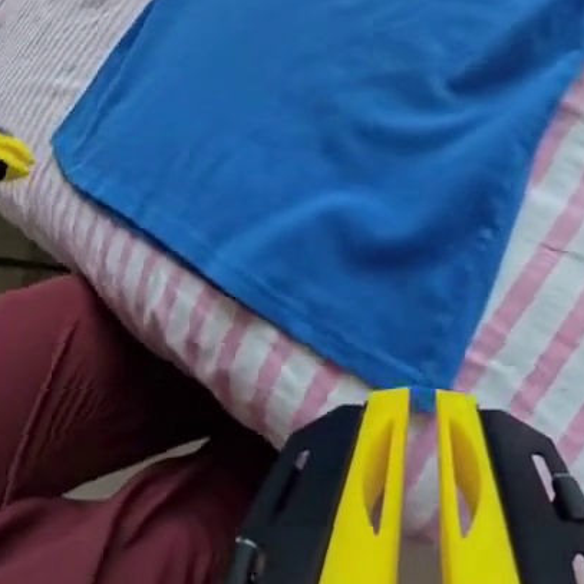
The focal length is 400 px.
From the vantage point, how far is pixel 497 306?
0.22m

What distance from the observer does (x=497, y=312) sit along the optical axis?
0.732 ft

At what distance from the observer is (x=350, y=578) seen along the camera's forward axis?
5.7 centimetres

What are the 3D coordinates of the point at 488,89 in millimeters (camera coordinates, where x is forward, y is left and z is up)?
(249, -124, 151)

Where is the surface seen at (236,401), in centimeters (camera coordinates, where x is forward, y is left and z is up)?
(31.4, 4.6, -8.3)

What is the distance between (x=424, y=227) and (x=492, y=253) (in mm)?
48

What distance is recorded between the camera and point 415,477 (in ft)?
0.72

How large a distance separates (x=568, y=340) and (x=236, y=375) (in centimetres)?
23.5

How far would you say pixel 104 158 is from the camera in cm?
43.0

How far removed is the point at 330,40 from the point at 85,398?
0.41m

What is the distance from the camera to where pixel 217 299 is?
316mm

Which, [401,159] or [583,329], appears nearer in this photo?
[583,329]

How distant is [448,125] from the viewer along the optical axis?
0.26 m

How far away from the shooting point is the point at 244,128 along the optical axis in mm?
338

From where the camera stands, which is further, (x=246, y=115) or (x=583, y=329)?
(x=246, y=115)

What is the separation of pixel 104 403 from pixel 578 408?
1.531ft

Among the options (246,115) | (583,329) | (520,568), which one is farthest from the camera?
(246,115)

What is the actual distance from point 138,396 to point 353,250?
13.64 inches

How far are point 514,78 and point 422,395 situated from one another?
23.1cm

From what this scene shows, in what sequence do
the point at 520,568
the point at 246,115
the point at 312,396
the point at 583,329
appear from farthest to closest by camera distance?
the point at 246,115, the point at 312,396, the point at 583,329, the point at 520,568

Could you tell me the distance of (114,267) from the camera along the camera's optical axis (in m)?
0.40

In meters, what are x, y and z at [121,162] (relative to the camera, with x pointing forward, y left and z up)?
(0.411, 0.180, 0.137)

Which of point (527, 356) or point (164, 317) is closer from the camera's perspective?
point (527, 356)
